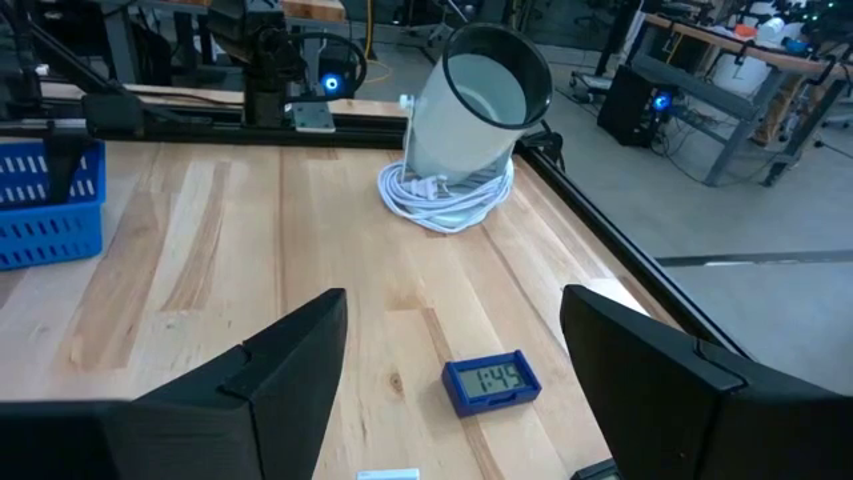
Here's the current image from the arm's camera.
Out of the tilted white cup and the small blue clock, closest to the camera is the small blue clock.
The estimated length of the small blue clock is 6.3cm.
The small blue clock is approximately 3.7cm in width.
